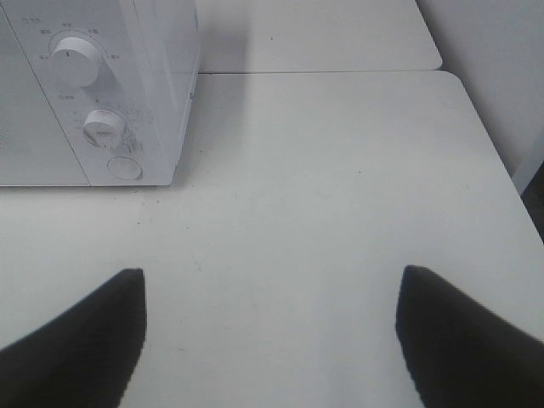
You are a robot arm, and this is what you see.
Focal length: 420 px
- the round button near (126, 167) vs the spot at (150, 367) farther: the round button near (126, 167)
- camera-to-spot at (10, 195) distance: 19.7 inches
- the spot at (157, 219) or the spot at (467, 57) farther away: the spot at (467, 57)
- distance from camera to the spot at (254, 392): 14.0 inches
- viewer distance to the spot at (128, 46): 14.0 inches
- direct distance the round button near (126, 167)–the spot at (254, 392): 10.3 inches
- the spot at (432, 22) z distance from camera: 30.0 inches
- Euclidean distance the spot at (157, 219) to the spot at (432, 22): 23.7 inches
